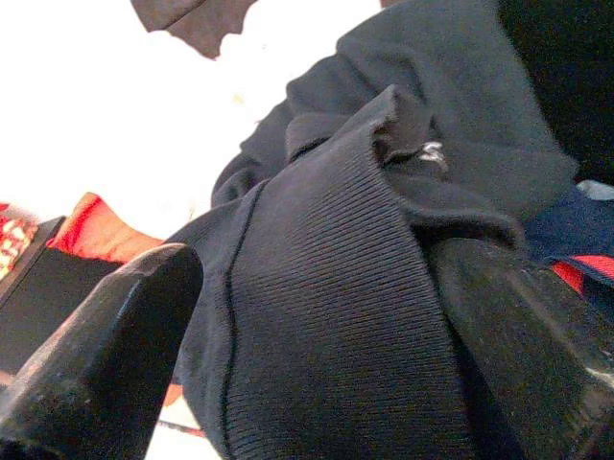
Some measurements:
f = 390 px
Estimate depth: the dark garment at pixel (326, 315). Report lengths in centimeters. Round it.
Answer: About 9cm.
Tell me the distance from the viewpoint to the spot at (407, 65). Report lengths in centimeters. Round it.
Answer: About 17cm.
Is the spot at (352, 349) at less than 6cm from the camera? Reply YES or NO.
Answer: NO.
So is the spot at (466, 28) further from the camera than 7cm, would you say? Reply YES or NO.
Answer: YES.
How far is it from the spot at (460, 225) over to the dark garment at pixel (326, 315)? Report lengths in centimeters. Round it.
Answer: About 4cm.
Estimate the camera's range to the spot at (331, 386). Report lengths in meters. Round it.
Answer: About 0.10m.
